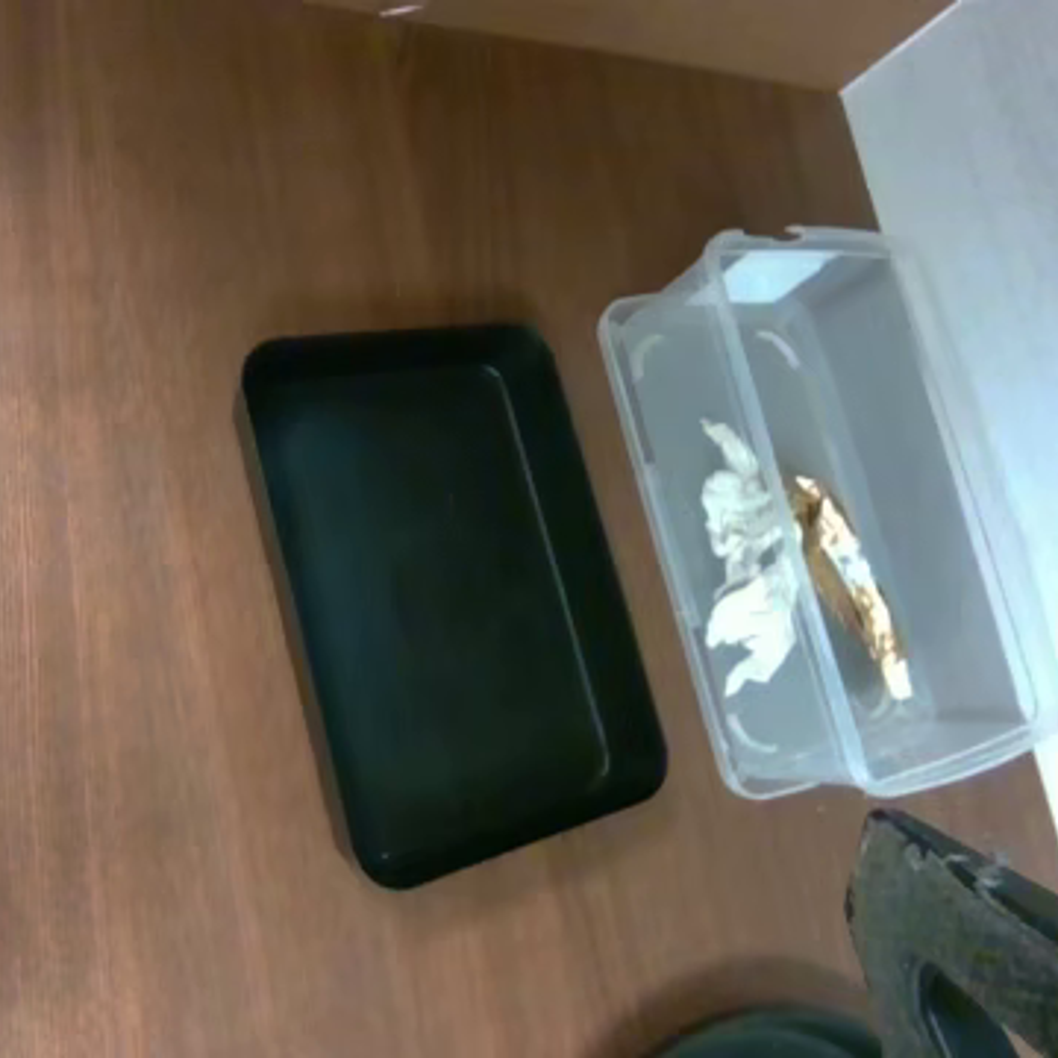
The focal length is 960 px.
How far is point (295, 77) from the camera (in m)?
0.562
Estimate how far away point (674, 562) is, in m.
0.581
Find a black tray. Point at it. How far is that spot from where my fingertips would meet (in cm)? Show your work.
Where the fingertips would meet: pixel (391, 869), depth ≈ 9.5 cm
Black tray: pixel (465, 642), depth ≈ 51.5 cm
Forward = object depth − fingertip depth = 51.5 − 9.5 = 42.0 cm
Right of the fingertips ≈ 3.6 cm
Down from the fingertips ≈ 2.6 cm
Straight-line distance = √(forward² + right² + down²) = √(42.0² + 3.6² + 2.6²) = 42.2 cm
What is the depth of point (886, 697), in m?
0.610
